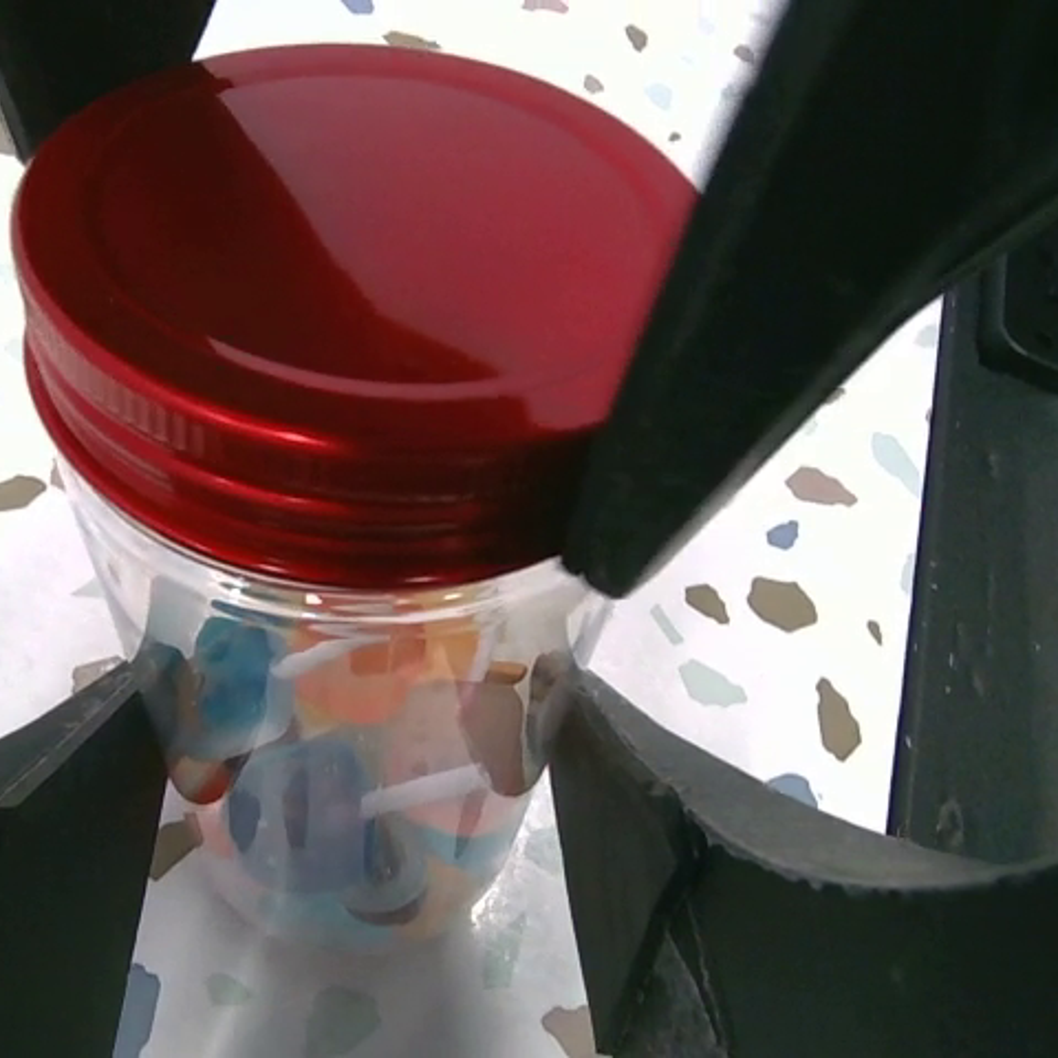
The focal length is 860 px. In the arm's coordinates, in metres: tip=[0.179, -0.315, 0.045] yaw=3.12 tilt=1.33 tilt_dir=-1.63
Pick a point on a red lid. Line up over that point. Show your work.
Red lid: at (340, 281)
Going straight down, the gripper lands at: (359, 677)
Gap right in the image ≈ -0.013 m
Gap up in the image ≈ 0.003 m
Image right, in the arm's axes = (cos(yaw), sin(yaw)) = (cos(3.12), sin(3.12)) = (-1.000, 0.022)
Image up, in the arm's axes = (-sin(yaw), cos(yaw)) = (-0.022, -1.000)
Move = gap right × image right + gap up × image up = -0.013 × (-1.000, 0.022) + 0.003 × (-0.022, -1.000) = (0.013, -0.003) m
New position = tip + move = (0.179, -0.315) + (0.013, -0.003) = (0.192, -0.318) m
Length of the move = √(0.013² + (-0.003)²) = 0.013 m
Already lined up (within 0.02 m)? 0.013 < 0.02, so yes
